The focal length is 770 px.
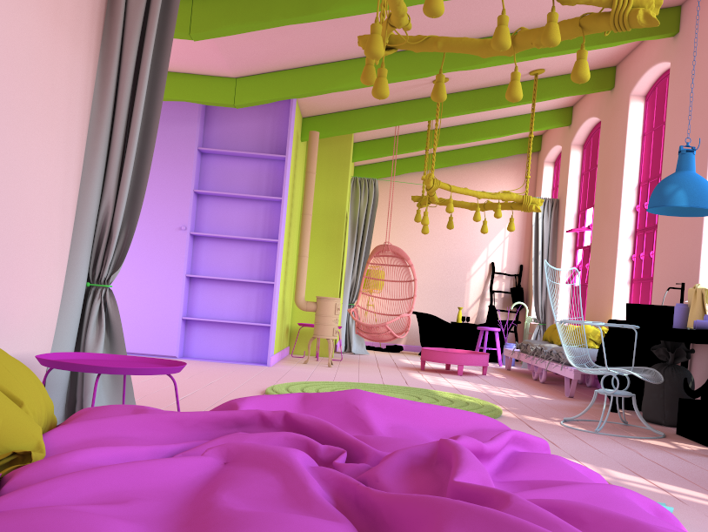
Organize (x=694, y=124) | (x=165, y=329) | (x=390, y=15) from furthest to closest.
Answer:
(x=165, y=329)
(x=694, y=124)
(x=390, y=15)

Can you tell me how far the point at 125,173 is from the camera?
4019 mm

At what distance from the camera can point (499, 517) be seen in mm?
1217

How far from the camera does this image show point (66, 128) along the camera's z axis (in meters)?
3.74

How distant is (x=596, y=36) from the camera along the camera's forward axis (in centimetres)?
788

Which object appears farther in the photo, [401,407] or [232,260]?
[232,260]

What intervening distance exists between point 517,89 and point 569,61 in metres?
5.36

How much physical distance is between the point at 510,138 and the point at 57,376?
37.0ft

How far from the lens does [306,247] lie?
368 inches

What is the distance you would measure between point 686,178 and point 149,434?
16.0 feet

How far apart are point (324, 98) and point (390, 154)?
2883 mm

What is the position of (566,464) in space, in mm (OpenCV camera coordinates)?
(588, 548, 2093)

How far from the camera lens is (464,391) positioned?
762 centimetres

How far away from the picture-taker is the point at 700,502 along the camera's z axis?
3.46m

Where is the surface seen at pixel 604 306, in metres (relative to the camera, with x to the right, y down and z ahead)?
(3.11, 0.50, 9.47)

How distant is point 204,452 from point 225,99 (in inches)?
259

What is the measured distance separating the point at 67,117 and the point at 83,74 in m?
0.29

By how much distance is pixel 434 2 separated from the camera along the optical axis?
3.58 metres

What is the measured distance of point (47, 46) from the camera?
346 cm

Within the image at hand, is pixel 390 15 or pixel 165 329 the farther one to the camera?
pixel 165 329

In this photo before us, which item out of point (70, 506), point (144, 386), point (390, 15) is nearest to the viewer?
point (70, 506)

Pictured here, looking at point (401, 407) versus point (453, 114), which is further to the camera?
point (453, 114)

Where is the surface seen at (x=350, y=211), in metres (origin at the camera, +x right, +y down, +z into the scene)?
(-0.04, -0.86, 12.21)
